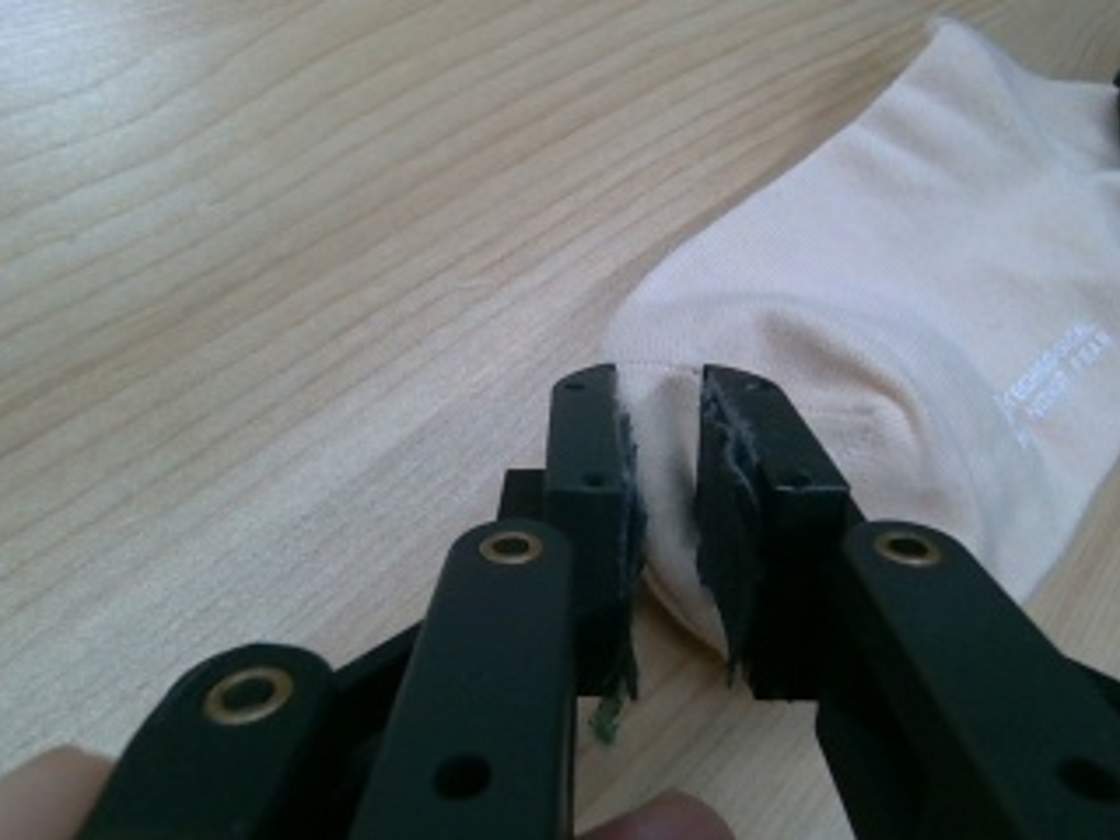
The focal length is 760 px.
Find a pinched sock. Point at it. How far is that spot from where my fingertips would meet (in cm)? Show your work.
Where the fingertips would meet: at (649, 470), depth ≈ 11.4 cm
Pinched sock: at (974, 285), depth ≈ 14.8 cm
Ahead = object depth - fingertip depth = 14.8 - 11.4 = 3.4 cm
Right of the fingertips ≈ 6.6 cm
Down from the fingertips ≈ -3.4 cm
Straight-line distance = √(ahead² + right² + down²) = √(3.4² + 6.6² + (-3.4)²) = 8.2 cm
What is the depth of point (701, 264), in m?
0.123
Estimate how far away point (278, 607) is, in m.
0.099
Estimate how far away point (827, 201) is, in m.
0.148
